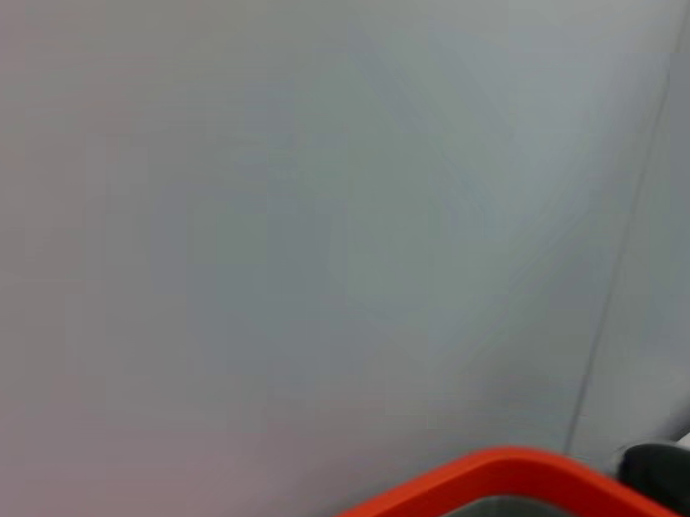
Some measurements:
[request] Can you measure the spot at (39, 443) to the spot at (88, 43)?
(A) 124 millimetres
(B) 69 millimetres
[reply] A
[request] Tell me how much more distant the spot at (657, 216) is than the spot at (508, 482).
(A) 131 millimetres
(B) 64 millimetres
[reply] A
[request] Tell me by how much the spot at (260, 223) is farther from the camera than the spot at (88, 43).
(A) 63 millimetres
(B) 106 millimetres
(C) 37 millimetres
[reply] A
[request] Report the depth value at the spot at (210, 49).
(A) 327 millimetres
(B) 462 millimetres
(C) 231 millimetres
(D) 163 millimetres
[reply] C
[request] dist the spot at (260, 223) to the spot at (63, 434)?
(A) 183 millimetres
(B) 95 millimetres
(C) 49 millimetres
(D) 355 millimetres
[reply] B
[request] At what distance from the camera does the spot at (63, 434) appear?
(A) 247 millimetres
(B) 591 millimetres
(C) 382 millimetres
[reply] A
